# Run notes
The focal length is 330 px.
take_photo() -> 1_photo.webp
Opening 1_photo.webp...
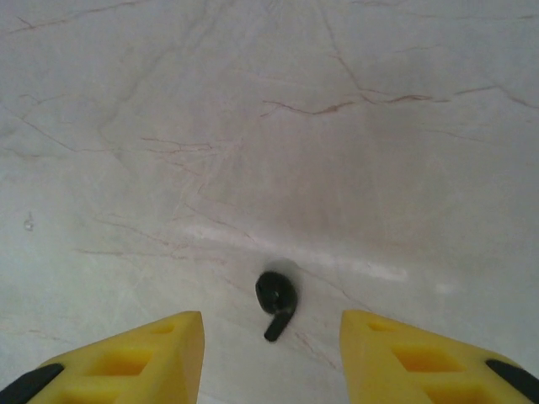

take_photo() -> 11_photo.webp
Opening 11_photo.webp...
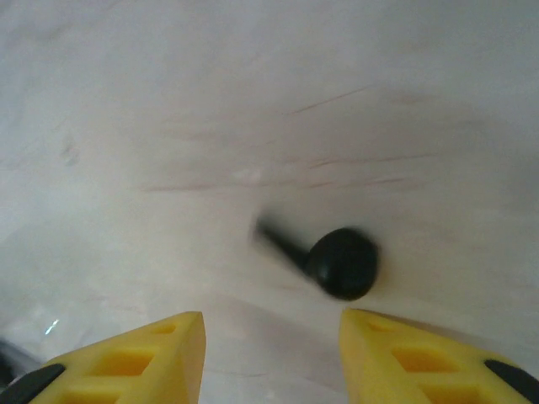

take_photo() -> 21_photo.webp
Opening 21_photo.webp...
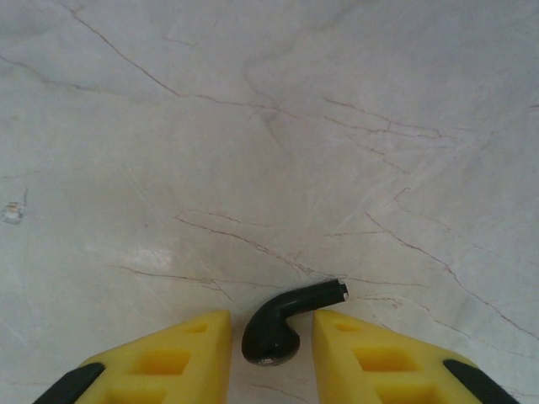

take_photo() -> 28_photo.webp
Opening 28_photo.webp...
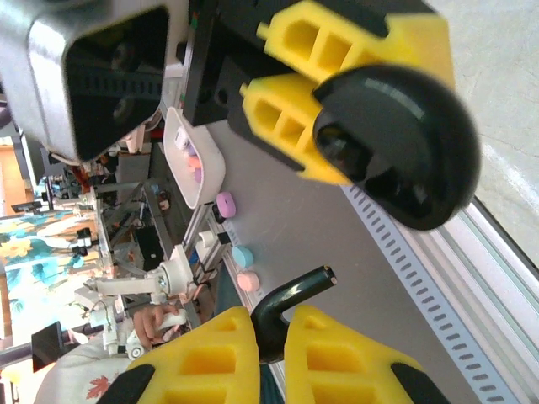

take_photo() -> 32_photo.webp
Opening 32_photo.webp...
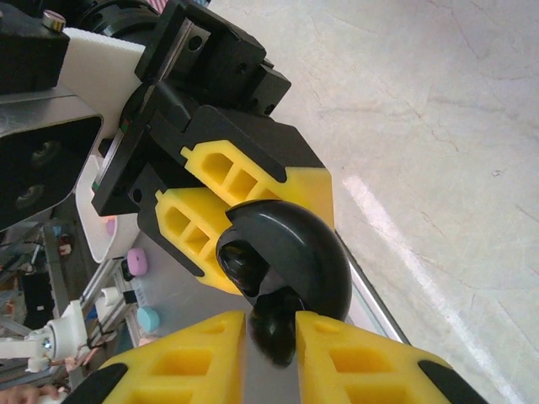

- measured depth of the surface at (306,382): 0.07 metres.
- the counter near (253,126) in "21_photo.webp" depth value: 0.08 metres.
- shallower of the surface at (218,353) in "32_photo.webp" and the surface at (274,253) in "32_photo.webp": The surface at (218,353) in "32_photo.webp".
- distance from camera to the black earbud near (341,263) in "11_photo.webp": 0.08 metres.
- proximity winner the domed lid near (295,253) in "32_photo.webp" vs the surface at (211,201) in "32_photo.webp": The domed lid near (295,253) in "32_photo.webp".
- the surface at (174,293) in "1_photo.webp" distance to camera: 0.15 metres.
